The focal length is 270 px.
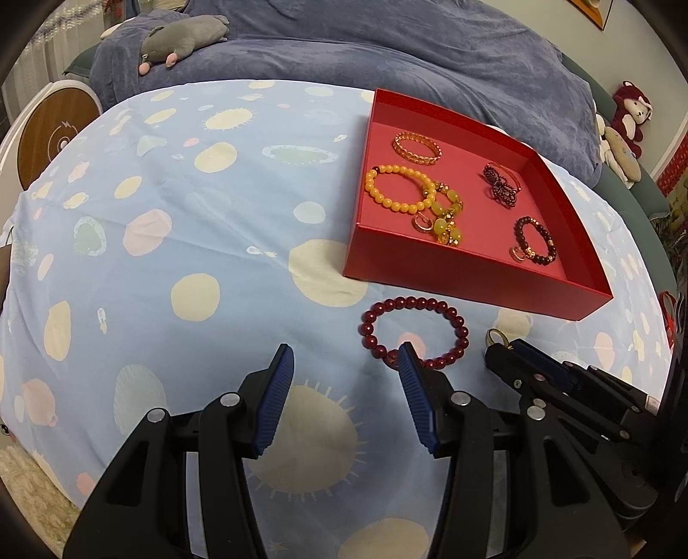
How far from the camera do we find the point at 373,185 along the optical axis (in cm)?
21.9

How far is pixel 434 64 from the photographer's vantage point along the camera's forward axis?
0.785 metres

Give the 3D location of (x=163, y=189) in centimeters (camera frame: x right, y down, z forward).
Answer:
(-16.1, -8.0, 18.6)

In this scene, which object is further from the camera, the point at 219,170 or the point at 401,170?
the point at 401,170

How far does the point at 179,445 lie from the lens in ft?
0.201

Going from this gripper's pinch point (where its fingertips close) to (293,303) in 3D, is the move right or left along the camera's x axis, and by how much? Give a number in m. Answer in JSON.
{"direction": "left", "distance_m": 0.030}

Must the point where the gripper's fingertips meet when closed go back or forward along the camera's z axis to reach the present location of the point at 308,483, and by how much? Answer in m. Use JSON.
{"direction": "back", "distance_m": 0.027}

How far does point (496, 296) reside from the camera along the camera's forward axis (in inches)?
6.46

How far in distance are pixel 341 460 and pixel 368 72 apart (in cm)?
89.5

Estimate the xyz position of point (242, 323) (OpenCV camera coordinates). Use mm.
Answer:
(-58, 25, 143)

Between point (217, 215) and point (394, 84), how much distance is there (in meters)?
0.764

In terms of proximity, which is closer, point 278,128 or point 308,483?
point 308,483

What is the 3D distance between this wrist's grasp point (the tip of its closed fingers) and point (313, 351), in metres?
0.021

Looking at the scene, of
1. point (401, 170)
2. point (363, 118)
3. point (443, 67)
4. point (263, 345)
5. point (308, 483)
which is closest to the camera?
point (308, 483)

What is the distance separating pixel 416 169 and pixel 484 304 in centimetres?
15.2

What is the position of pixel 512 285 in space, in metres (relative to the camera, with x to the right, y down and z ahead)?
(0.111, 0.004, 0.149)

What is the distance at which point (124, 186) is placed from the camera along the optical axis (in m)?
0.183

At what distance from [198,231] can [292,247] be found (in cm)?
7.2

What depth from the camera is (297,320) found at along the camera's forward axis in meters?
0.150

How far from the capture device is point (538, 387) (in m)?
0.096

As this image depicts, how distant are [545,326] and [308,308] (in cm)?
19.3

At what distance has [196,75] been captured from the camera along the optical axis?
576 mm

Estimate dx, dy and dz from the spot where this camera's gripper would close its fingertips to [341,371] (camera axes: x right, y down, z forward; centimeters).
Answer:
(-0.1, 1.6, 0.8)

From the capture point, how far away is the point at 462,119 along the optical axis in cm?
26.4

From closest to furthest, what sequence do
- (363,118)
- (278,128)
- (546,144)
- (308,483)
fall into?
(308,483)
(278,128)
(363,118)
(546,144)

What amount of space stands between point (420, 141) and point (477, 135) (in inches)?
3.29

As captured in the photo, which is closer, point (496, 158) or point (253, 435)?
point (253, 435)
